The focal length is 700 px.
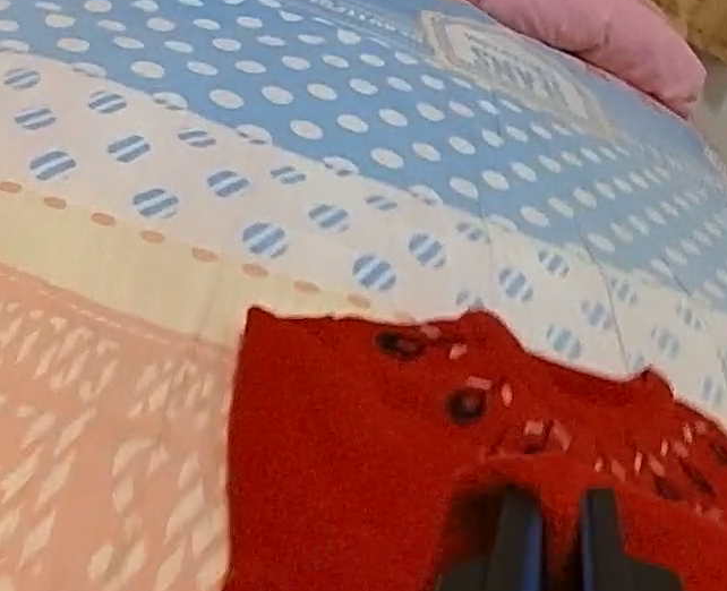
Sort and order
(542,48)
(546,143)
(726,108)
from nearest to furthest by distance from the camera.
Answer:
1. (546,143)
2. (542,48)
3. (726,108)

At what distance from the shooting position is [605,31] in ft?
4.00

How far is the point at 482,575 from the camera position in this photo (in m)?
0.09

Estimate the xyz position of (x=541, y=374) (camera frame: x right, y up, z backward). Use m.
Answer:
(0.108, -0.048, -0.413)

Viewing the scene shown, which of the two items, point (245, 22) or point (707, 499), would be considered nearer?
point (707, 499)

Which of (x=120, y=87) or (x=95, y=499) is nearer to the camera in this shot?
(x=95, y=499)

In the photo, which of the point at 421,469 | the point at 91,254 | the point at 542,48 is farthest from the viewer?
the point at 542,48

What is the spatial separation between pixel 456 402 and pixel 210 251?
0.17 metres

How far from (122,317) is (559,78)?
36.04 inches

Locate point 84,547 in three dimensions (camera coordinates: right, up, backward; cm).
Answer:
(-11.4, -9.2, -24.4)

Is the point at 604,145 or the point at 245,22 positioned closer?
the point at 245,22

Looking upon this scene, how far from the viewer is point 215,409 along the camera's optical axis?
0.32 meters

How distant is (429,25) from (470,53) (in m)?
0.09

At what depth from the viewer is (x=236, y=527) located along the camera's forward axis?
0.27 meters

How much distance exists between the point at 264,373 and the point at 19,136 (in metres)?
0.24

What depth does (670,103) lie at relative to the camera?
1.30m

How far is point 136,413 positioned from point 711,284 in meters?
0.59

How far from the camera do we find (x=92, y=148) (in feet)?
1.40

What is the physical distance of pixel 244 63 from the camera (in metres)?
0.62

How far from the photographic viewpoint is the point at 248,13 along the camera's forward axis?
0.73 metres

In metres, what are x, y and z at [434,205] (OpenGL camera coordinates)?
(0.055, 0.071, -0.548)

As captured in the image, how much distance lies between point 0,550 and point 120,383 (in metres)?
0.10

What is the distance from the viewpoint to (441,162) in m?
0.62
